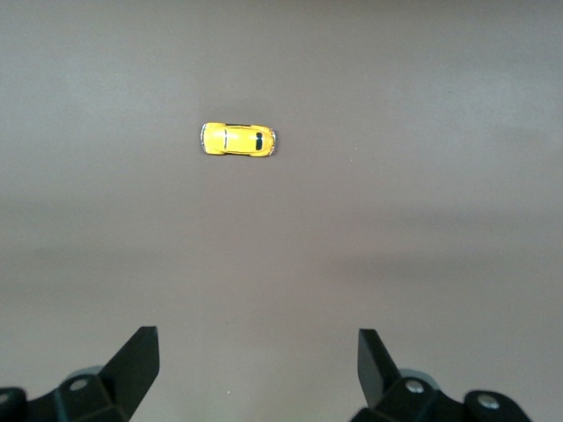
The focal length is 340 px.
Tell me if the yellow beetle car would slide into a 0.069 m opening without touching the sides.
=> Yes.
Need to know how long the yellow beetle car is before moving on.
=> 0.112 m.
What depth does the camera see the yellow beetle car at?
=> 0.502 m.
